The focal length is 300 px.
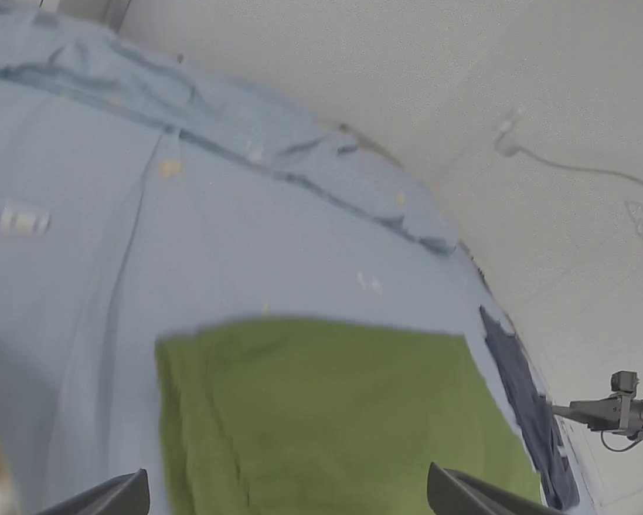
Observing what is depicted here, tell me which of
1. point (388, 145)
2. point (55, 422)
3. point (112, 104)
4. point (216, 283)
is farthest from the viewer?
point (388, 145)

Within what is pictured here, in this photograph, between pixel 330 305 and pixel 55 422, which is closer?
pixel 55 422

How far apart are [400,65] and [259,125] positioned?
50.35 inches

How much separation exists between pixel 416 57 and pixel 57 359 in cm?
179.2

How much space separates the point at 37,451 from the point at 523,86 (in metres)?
1.701

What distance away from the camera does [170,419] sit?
13.8 centimetres

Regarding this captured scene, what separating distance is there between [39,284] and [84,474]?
12.6 centimetres

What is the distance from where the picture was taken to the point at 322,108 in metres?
1.489

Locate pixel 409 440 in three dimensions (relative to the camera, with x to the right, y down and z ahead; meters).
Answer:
(0.077, 0.149, 0.221)

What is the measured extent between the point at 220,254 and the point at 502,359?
1.991 feet

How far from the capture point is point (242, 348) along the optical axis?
0.668ft

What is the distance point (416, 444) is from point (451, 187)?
4.209ft

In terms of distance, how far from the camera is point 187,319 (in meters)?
0.208

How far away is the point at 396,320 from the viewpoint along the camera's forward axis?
409 millimetres

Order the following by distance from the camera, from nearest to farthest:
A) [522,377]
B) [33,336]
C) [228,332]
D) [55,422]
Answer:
[55,422] → [33,336] → [228,332] → [522,377]

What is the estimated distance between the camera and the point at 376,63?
4.604 feet

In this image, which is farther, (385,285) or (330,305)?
(385,285)

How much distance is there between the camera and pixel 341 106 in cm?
150.8

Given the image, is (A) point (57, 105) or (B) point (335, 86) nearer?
(A) point (57, 105)

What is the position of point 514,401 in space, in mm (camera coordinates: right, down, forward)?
(381, 256, 492)

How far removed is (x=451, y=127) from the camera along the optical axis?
4.835 feet

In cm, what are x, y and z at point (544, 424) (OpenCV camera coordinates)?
(46.2, 30.7, 48.0)

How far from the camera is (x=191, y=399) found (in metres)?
0.148
